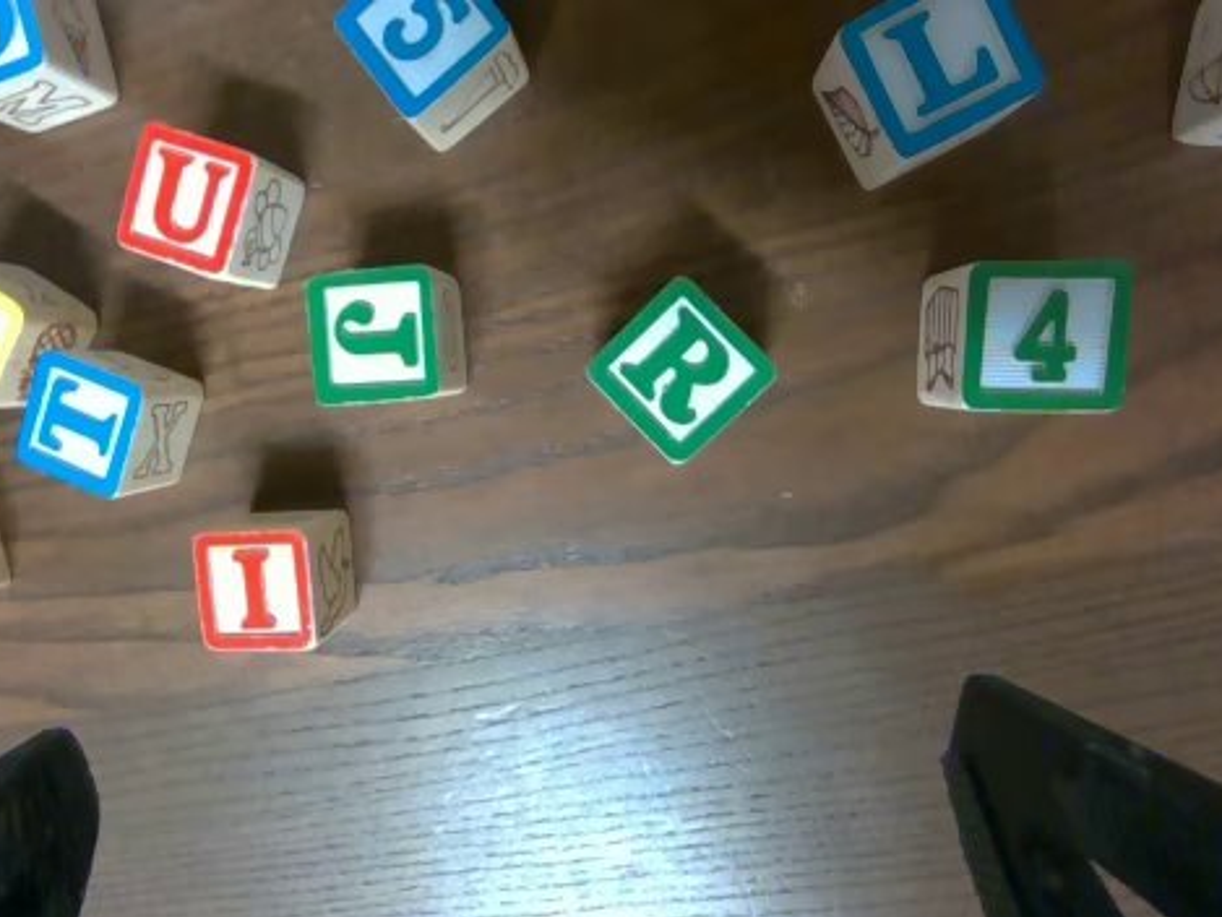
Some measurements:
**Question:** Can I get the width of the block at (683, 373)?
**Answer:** Probably around 3.0cm.

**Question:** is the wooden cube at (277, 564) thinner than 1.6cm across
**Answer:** nope

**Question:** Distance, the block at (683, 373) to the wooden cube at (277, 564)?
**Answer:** It's about 10.5cm.

